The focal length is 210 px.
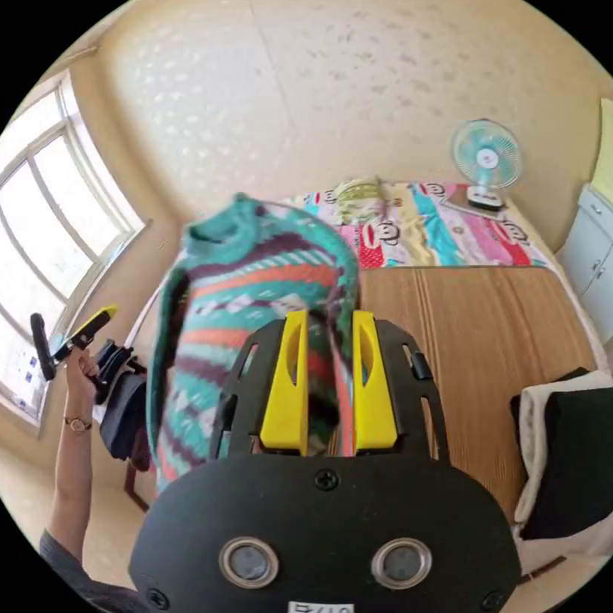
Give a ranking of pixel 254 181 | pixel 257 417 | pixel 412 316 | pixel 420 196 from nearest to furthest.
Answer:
pixel 257 417 < pixel 412 316 < pixel 420 196 < pixel 254 181

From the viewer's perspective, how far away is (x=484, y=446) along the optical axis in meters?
0.308

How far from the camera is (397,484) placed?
1.49 inches

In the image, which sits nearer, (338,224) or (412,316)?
(412,316)

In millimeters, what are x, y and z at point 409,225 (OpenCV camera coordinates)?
(482, -395, 881)

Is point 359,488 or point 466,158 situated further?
point 466,158

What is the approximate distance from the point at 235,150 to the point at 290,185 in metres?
0.476

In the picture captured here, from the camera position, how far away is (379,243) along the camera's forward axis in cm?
85.9

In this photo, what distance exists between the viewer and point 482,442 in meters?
0.317

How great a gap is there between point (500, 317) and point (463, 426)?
0.369 m

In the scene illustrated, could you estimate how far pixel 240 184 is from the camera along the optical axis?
55.48 inches

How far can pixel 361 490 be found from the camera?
0.125ft

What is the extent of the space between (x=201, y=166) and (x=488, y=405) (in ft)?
6.774

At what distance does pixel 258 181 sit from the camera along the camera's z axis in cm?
136.9

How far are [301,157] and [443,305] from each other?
1.235 meters

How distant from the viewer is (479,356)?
1.460 ft

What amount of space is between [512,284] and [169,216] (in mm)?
2438

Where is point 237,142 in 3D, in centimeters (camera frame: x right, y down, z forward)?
(-48.7, -110.9, 114.1)

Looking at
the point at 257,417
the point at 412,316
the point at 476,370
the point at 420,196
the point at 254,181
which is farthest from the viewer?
the point at 254,181

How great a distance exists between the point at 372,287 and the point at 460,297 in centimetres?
31.1

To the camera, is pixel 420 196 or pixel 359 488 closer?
pixel 359 488

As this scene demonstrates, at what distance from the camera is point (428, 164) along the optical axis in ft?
3.249

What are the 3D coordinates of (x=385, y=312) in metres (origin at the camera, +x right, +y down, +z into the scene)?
(0.253, 0.018, 0.640)
